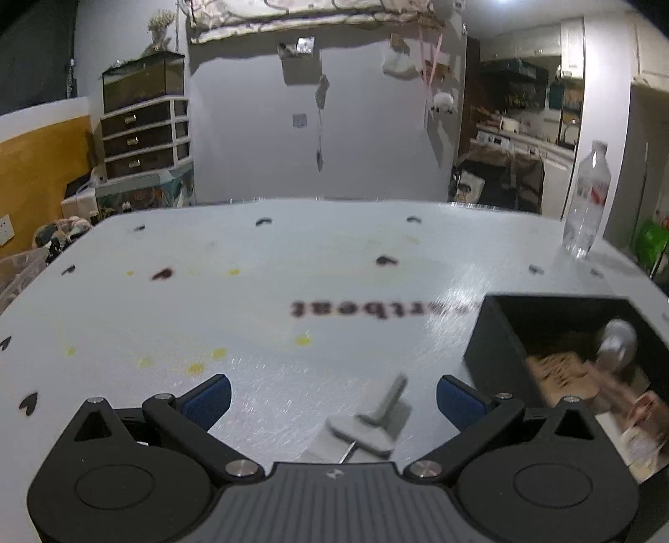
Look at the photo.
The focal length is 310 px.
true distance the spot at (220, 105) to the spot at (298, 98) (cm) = 31.4
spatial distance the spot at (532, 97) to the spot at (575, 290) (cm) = 307.4
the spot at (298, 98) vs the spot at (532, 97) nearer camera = spot at (298, 98)
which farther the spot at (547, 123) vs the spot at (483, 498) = spot at (547, 123)
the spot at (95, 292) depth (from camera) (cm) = 32.1
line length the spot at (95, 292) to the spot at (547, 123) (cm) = 326.0
